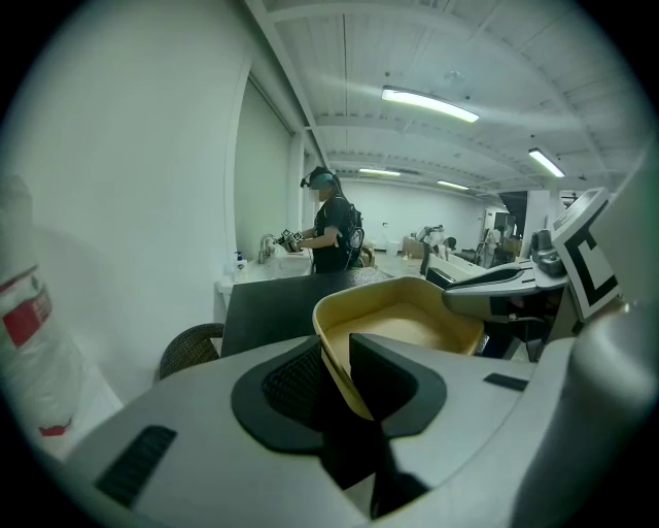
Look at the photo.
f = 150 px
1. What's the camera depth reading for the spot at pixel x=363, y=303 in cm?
roughly 16.8 cm
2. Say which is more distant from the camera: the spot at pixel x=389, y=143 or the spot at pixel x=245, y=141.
the spot at pixel x=389, y=143
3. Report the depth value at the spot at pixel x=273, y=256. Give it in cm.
roughly 139.0 cm
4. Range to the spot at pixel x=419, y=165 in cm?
roughly 338.9 cm
